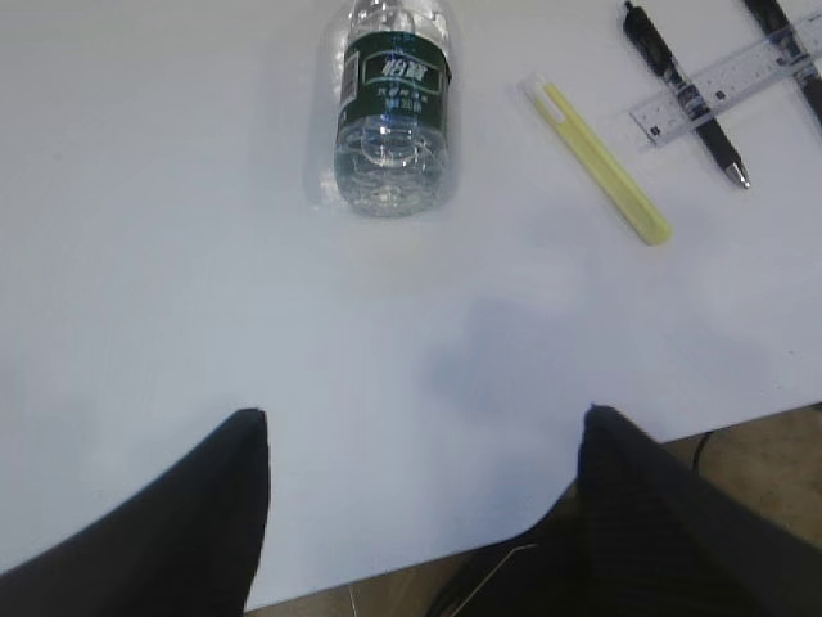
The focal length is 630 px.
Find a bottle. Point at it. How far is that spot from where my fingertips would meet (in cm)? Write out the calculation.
Where the fingertips would meet: pixel (423, 453), depth ~ 12.0 cm
Bottle: pixel (392, 122), depth ~ 31.8 cm
Ahead = object depth - fingertip depth = 31.8 - 12.0 = 19.8 cm
Right of the fingertips ~ -1.2 cm
Down from the fingertips ~ -11.4 cm
Total distance = sqrt(ahead**2 + right**2 + down**2) = sqrt(19.8**2 + (-1.2)**2 + (-11.4)**2) = 22.9 cm
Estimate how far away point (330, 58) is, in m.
0.401
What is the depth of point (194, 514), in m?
0.084
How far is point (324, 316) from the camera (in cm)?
34.2
